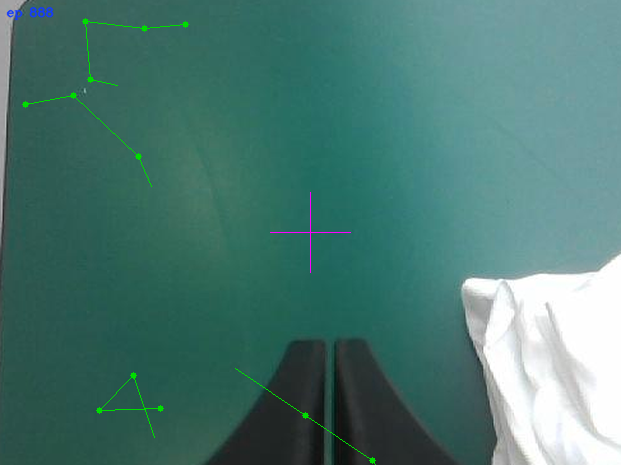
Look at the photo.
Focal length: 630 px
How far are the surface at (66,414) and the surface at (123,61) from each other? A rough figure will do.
290 mm
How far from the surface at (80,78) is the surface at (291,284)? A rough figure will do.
276 mm
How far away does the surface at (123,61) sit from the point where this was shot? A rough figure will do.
546 mm
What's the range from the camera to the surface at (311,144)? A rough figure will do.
471 mm
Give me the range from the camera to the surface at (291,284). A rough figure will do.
442 mm
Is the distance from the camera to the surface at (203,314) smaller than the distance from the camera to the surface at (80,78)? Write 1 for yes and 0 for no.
1
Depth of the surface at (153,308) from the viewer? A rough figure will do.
466 mm
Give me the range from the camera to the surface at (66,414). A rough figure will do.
460 mm
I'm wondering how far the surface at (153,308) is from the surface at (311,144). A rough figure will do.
168 mm
